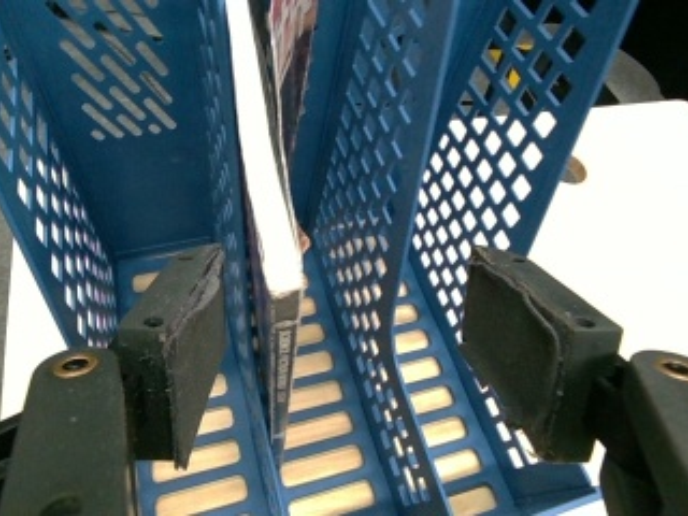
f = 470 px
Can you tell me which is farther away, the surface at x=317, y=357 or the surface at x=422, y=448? surface at x=317, y=357
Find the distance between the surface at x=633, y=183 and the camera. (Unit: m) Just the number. 0.536
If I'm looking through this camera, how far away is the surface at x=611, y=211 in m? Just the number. 0.507
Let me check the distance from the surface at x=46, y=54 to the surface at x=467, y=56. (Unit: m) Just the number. 0.236
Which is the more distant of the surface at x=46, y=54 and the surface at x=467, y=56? surface at x=467, y=56
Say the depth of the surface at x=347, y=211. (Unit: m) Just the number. 0.314
